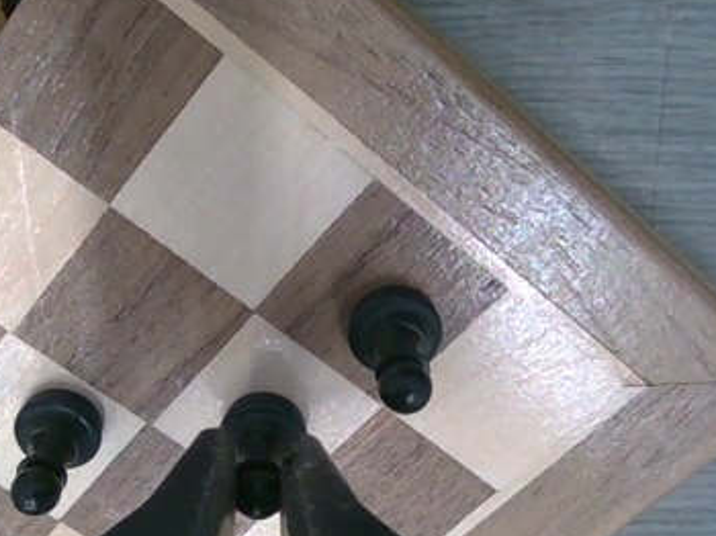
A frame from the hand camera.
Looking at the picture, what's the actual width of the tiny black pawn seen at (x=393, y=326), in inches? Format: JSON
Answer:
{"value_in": 0.6}
